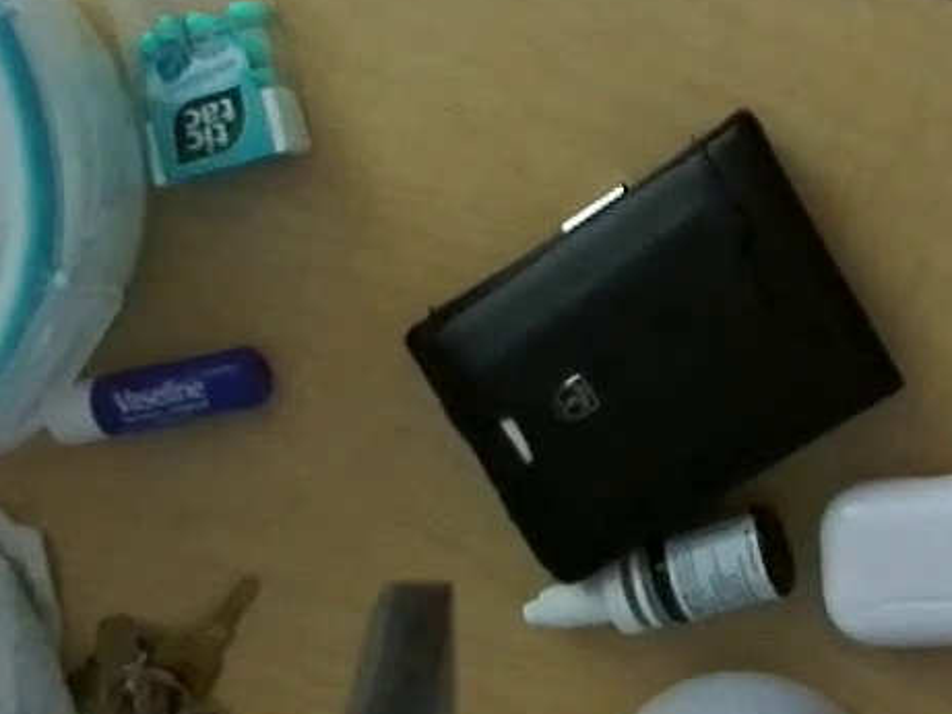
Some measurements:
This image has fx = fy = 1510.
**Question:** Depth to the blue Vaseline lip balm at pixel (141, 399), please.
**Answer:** Estimated at 443 mm.

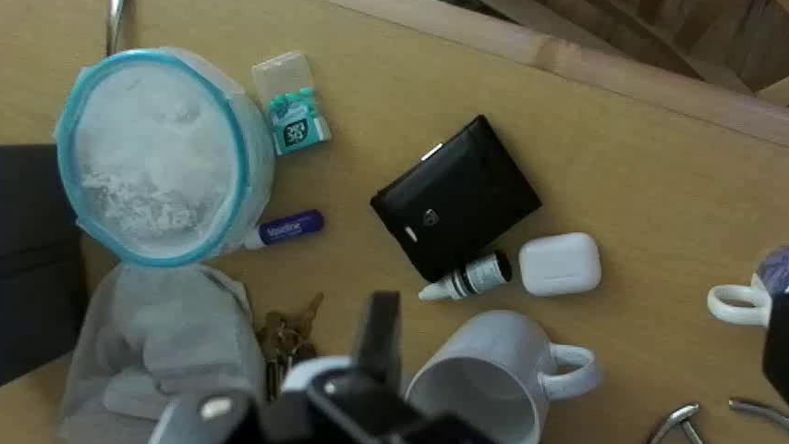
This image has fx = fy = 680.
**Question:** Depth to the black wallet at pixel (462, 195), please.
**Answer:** Estimated at 506 mm.

